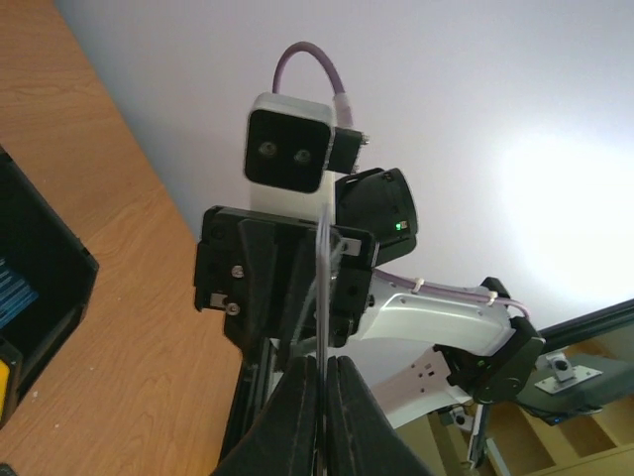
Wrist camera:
Does pixel (348, 229) or pixel (129, 239) sit farther from the camera? pixel (129, 239)
Does pixel (190, 124) or pixel (77, 387) sit farther from the camera? pixel (190, 124)
Does pixel (209, 62) or pixel (252, 182) sit farther from the camera? pixel (209, 62)
What distance is pixel (203, 361) from the camera at, in centimeters? 58.0 cm
Please estimate how far pixel (129, 239) lies from pixel (77, 387). Answer in centimeters. 21.9 cm
